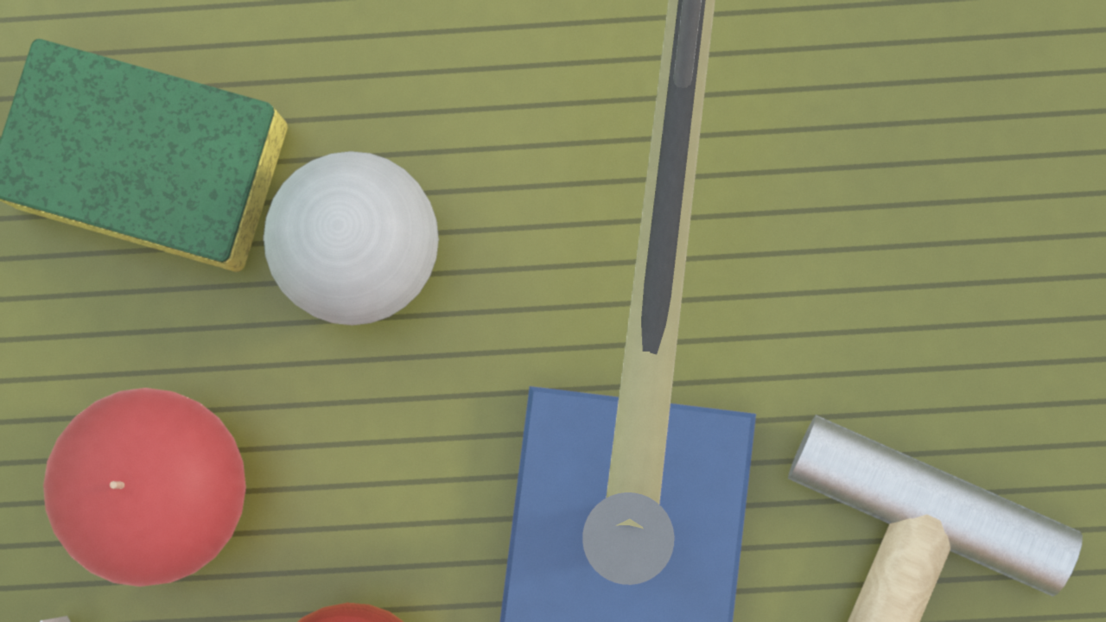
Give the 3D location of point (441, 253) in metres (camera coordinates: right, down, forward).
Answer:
(-0.045, -0.023, 0.744)

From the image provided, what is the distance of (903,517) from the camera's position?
2.307ft

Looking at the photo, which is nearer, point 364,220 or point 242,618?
point 364,220

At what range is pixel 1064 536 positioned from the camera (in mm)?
699

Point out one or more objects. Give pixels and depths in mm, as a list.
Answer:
- sponge [138,154]: 718 mm
- ball [351,238]: 679 mm

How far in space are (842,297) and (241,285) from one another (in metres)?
0.242

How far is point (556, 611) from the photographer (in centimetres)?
71.2

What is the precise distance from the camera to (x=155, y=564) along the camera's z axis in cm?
67.8

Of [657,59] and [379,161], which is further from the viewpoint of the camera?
[657,59]

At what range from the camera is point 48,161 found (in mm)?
719

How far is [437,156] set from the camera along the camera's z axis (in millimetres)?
748

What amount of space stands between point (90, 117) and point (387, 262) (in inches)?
5.40

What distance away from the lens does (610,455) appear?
2.354ft

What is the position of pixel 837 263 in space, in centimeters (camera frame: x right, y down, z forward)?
(11.4, -1.9, 73.7)

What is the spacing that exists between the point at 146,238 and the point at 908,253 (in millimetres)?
300

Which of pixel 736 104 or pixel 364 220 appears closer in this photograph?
pixel 364 220

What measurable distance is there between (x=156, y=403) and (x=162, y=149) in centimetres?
10.2

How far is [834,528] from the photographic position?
2.381 ft
